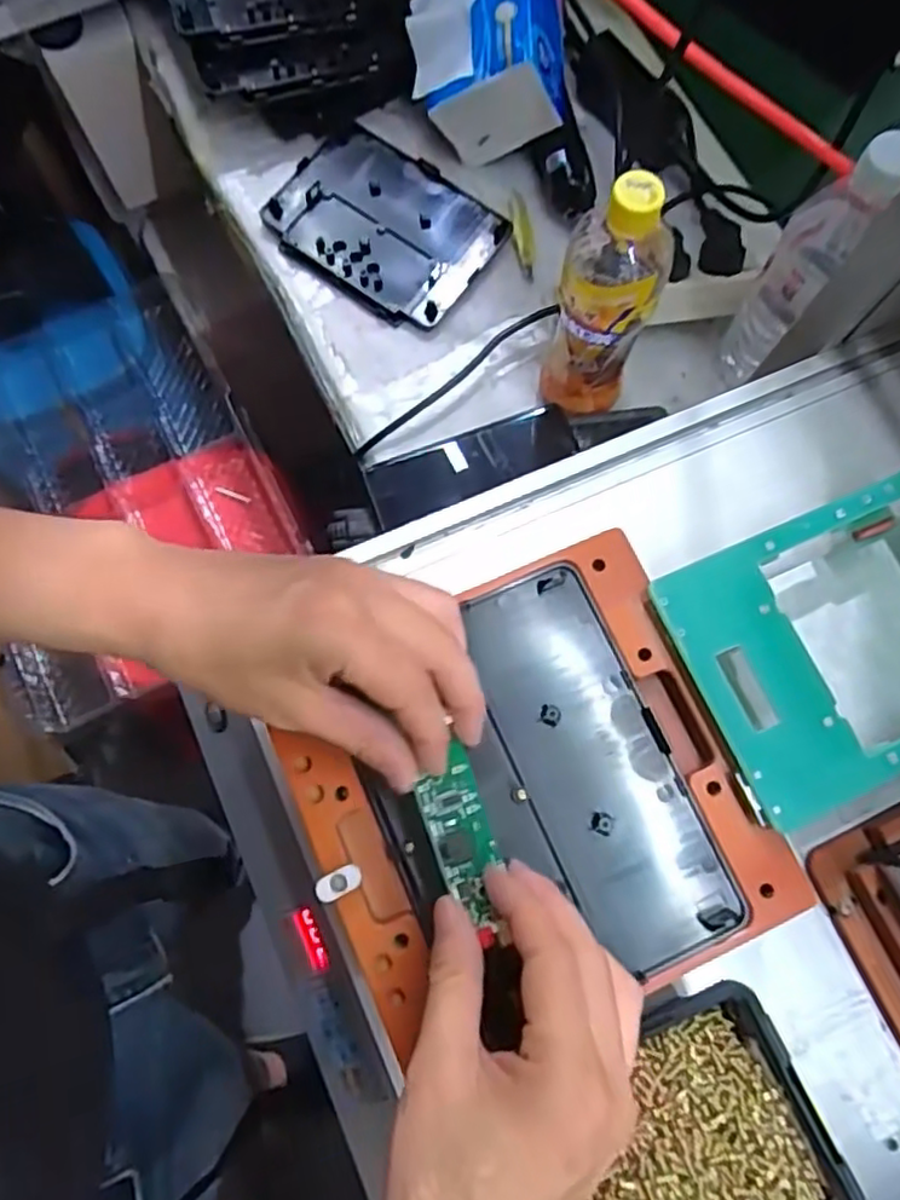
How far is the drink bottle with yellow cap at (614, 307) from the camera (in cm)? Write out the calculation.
Opposite edges: (655, 175), (557, 406)
Physical size: about 17.7 cm
Size in pixels = sqrt((655 - 557)^2 + (406 - 175)^2) = 251 px
Focal length: about 760 px
Depth = focal length * physical size / size in pixels = 760 * 17.7 / 251 = 53.6 cm
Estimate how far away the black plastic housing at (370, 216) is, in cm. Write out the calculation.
Opposite edges: (300, 164), (469, 287)
Physical size: about 18.2 cm
Size in pixels = sqrt((469 - 300)^2 + (287 - 164)^2) = 209 px
Depth = focal length * physical size / size in pixels = 760 * 18.2 / 209 = 66.2 cm
